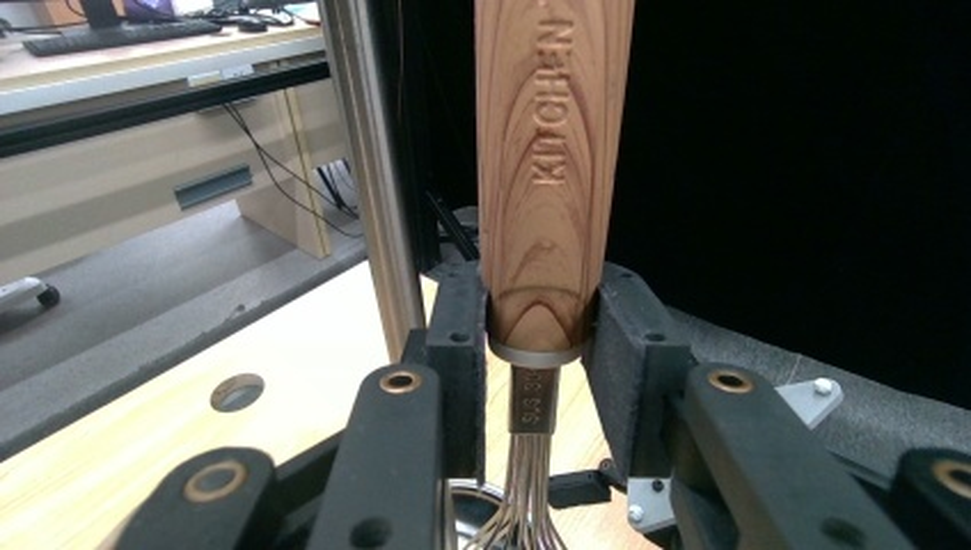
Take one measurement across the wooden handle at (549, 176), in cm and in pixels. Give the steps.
True size ≈ 2.3 cm
Edges: (479, 176), (612, 176)
Apparent size = 612 - 479 = 133 px
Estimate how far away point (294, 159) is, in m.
1.518
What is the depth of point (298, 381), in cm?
48.6
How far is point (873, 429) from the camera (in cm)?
103.0
